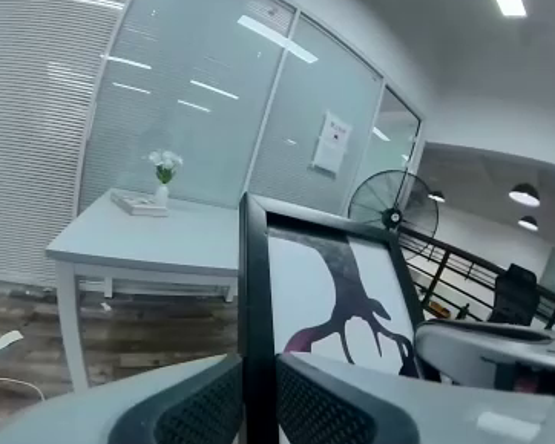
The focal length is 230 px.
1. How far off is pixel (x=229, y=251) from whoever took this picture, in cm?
76
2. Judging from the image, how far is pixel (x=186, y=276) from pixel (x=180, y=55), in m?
1.39
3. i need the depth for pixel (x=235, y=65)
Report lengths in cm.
140
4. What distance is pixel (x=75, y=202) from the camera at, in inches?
44
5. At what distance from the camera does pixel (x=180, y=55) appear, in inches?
48
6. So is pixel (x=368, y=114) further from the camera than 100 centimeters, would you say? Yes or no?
Yes.
